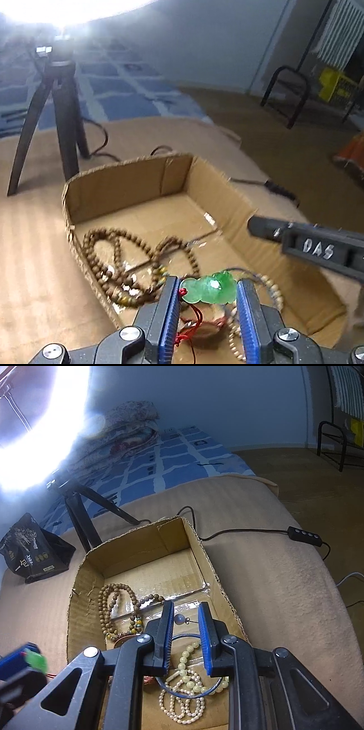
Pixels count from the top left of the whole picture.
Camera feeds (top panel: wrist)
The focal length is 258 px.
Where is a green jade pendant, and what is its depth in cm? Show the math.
Pixel: (211, 288)
Endpoints: (206, 276), (212, 304)
Size in pixels = sqrt((212 - 206)^2 + (304 - 276)^2) = 29 px
True size: about 1.4 cm
Distance = focal length * true size / size in pixels = 258 * 1.4 / 29 = 12.5 cm
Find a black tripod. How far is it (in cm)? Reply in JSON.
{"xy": [66, 116], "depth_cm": 21.0}
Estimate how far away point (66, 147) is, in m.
0.224
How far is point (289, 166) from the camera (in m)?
1.276
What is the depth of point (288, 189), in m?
1.122
